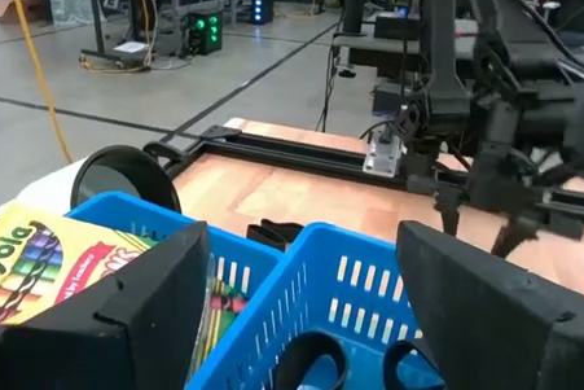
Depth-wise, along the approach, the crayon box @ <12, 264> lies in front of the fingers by 1.9 inches.
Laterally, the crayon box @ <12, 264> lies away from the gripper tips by 4.5 inches left.
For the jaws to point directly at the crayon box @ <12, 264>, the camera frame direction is down.
